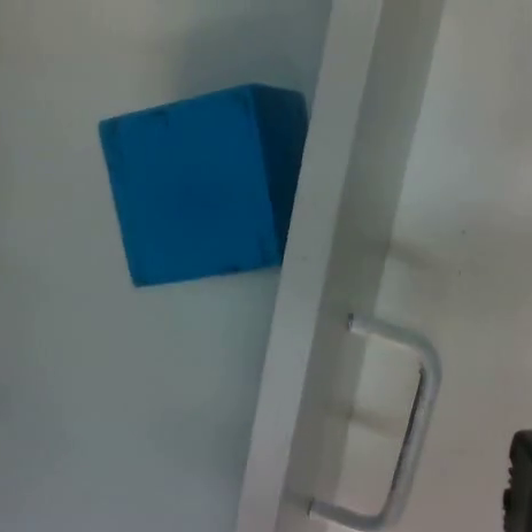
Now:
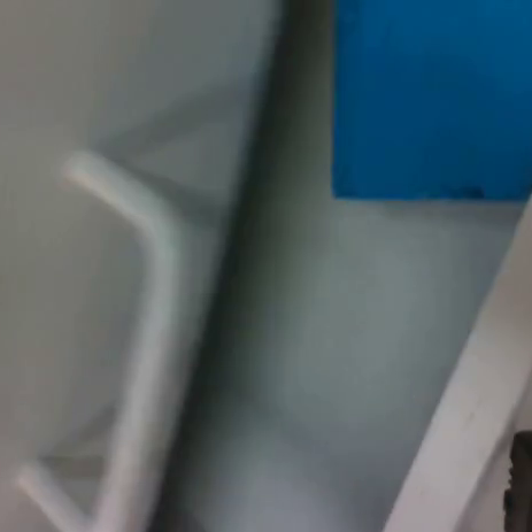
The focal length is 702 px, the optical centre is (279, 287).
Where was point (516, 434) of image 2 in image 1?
on the gripper
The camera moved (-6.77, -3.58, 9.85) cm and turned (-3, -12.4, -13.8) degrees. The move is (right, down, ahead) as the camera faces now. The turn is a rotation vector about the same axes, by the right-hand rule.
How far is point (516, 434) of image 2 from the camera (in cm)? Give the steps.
Same point in image 1: it moves with the camera, so can't triangulate
Estimated depth ≈ 11.6 cm
